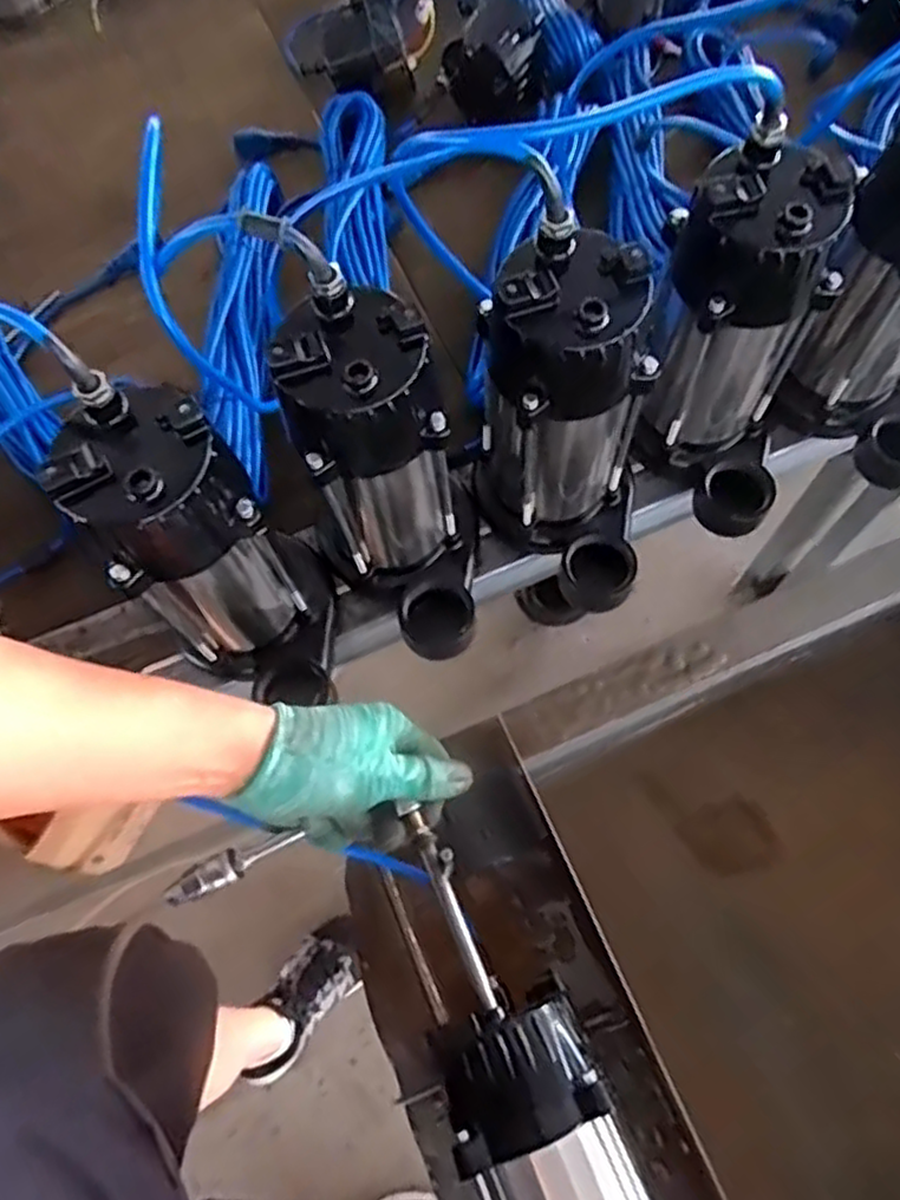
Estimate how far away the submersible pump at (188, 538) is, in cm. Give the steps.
Endpoints: (84, 393), (329, 703)
Actual size ≈ 24.9 cm
Size in pixels = sqrt((329 - 84)^2 + (703 - 393)^2) = 395 px
Focal length ≈ 780 px
Distance from the camera = focal length * actual size / size in pixels = 780 * 24.9 / 395 = 49.2 cm
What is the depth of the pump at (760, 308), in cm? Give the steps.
Endpoints: (819, 149), (704, 530)
Actual size ≈ 27.4 cm
Size in pixels = sqrt((819 - 704)^2 + (530 - 149)^2) = 398 px
Distance from the camera = focal length * actual size / size in pixels = 780 * 27.4 / 398 = 53.7 cm
